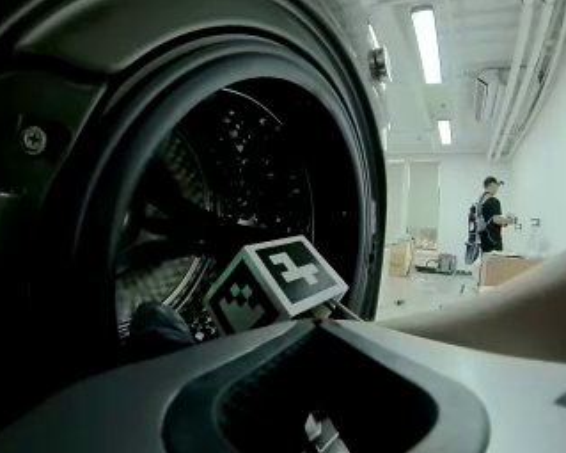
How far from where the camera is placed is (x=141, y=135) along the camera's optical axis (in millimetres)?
118

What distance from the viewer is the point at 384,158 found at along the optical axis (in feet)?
1.24

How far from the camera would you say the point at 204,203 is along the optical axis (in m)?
0.67

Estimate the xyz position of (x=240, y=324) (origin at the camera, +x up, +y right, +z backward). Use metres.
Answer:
(-0.075, -0.033, -0.202)

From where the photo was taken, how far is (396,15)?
1744 millimetres

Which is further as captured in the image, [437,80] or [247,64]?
[437,80]

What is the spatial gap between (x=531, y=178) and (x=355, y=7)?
429.2 cm

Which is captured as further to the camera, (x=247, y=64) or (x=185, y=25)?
(x=247, y=64)

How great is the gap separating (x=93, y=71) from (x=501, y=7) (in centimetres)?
303.8

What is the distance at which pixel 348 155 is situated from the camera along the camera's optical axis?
0.33 metres

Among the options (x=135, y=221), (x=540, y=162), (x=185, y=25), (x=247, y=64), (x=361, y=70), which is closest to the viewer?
(x=185, y=25)

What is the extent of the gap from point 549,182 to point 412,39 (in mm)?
2336

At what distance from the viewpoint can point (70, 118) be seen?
90 millimetres

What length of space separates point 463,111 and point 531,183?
1.53 metres

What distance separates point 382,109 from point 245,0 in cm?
32.1

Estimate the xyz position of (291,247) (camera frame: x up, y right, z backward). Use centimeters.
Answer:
(-1.9, 0.7, -23.4)

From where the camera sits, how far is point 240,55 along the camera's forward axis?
155 mm

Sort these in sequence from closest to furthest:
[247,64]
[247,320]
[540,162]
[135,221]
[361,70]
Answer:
[247,64]
[247,320]
[361,70]
[135,221]
[540,162]

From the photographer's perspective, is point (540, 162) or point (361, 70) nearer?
point (361, 70)

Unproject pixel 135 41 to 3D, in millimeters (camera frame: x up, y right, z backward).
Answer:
(85, -72, -102)

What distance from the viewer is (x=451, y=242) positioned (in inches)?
179.21

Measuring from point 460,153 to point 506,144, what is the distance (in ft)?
3.00

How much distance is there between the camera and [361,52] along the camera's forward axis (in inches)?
11.70
